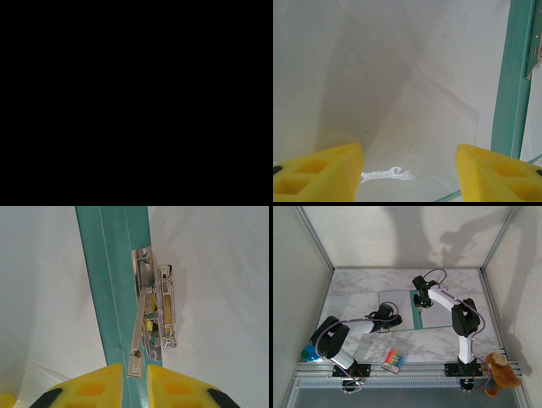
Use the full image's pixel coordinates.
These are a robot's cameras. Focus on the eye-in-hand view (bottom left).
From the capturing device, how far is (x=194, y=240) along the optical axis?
123 millimetres

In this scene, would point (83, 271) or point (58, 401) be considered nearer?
point (58, 401)

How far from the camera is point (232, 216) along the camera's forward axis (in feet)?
0.380

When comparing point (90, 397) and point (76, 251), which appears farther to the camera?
point (76, 251)

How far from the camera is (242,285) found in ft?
0.414

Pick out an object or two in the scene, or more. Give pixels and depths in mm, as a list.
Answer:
- metal clip [164, 307]: 132 mm

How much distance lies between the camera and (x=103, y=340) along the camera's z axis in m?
0.157

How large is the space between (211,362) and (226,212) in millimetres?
119

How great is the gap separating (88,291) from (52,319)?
4.8 centimetres

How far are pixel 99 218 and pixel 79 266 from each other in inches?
1.67

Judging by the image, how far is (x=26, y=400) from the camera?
196 millimetres

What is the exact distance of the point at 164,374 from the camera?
0.076 m

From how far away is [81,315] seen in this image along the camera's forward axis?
0.155 meters

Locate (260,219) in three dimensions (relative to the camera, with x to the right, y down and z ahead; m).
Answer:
(0.087, -0.061, 0.114)

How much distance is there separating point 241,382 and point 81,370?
15.2 centimetres

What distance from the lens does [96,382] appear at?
70mm

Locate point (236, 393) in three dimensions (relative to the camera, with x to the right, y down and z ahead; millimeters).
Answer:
(93, 78, 150)

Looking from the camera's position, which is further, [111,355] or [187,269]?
[111,355]
